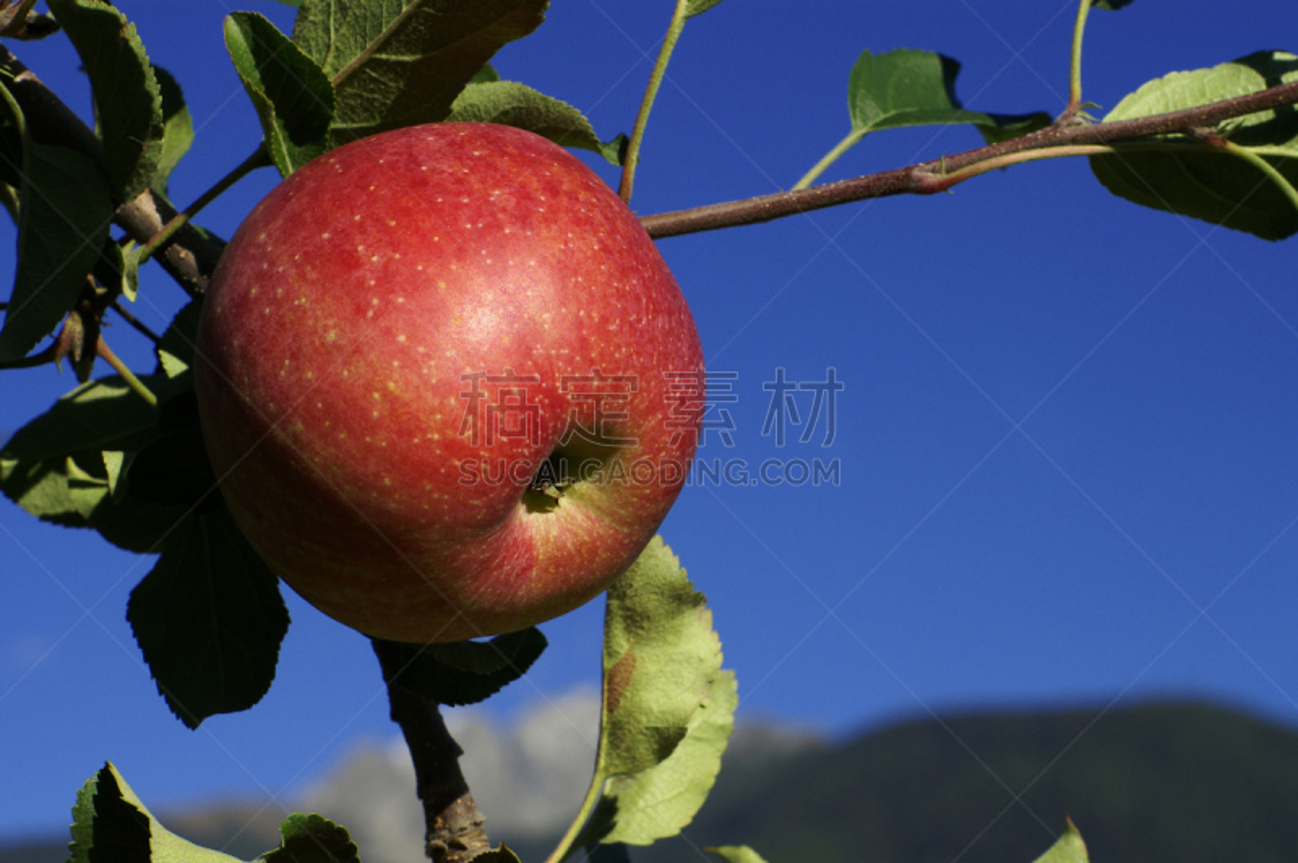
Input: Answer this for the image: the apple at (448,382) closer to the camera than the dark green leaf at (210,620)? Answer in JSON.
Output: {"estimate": true}
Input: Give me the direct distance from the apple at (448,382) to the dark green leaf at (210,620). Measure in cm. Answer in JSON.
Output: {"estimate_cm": 7.7}
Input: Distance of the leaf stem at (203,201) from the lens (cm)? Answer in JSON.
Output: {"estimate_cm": 20.9}
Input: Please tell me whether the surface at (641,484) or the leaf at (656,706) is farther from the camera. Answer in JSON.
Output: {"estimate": "leaf at (656,706)"}
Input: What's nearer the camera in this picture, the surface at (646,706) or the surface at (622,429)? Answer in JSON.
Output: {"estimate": "surface at (622,429)"}
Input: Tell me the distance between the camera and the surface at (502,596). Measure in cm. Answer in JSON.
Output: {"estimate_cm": 19.7}
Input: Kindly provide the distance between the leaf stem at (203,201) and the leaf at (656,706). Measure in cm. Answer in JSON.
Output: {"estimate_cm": 11.2}
